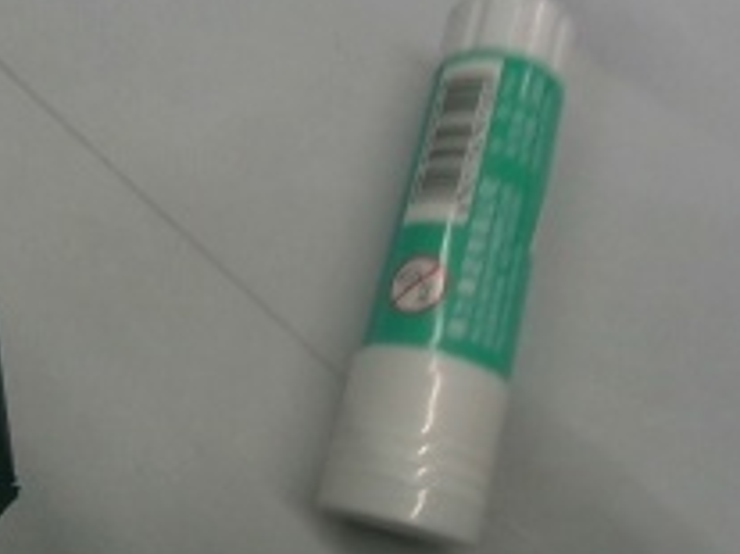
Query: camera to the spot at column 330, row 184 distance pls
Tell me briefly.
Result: Estimated at 157 mm.
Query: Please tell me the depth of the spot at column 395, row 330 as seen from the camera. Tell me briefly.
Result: Depth: 123 mm.
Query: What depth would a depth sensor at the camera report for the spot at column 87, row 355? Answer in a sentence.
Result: The camera is 143 mm from the spot at column 87, row 355.
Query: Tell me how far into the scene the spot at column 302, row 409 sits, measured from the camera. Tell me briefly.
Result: Maybe 140 mm.
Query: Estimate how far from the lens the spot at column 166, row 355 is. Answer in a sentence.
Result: It's roughly 144 mm from the lens.
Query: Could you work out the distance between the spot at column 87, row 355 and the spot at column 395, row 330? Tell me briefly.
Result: Somewhere around 61 mm.
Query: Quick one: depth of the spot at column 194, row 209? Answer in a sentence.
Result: It's about 154 mm away.
